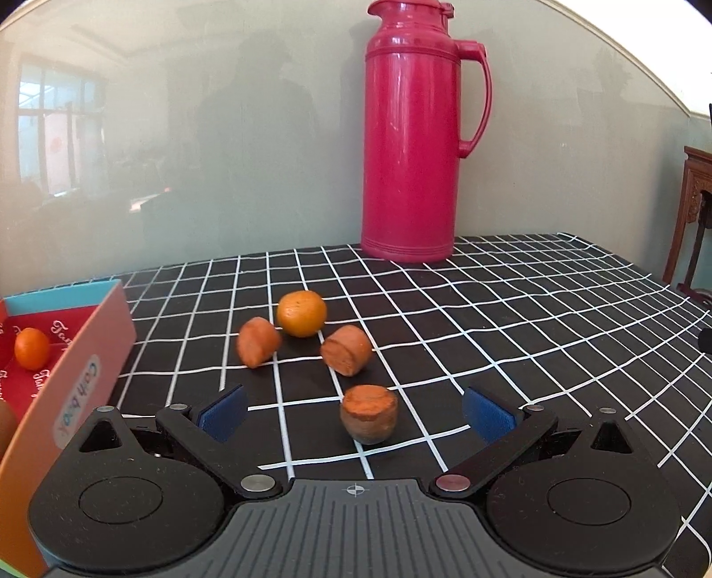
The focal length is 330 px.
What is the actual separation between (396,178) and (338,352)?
26.5cm

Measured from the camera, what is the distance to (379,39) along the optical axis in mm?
316

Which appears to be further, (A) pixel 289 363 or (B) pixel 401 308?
(B) pixel 401 308

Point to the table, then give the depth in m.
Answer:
[534,311], 0.311 m

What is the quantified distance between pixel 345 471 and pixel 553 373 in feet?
0.576

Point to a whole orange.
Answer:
(301, 312)

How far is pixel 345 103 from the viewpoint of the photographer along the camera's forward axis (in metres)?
0.423

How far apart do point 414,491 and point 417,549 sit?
0.016 metres

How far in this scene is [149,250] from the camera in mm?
436

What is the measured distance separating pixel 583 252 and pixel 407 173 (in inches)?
15.21

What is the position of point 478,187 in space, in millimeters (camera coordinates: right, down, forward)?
(217, -212, 536)

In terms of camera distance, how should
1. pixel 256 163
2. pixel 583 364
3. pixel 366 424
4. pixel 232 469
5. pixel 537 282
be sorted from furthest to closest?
1. pixel 256 163
2. pixel 537 282
3. pixel 583 364
4. pixel 366 424
5. pixel 232 469

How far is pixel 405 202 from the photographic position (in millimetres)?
400

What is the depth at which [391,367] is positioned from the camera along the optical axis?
0.236m

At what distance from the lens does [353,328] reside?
0.731 feet

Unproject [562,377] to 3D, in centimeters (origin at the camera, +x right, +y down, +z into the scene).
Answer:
(15.9, 5.4, 21.6)

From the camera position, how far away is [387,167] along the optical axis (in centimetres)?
39.1

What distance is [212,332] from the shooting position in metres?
0.272

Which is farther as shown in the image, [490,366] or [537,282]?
[537,282]

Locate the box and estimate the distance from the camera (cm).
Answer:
[89,356], 16.4 cm
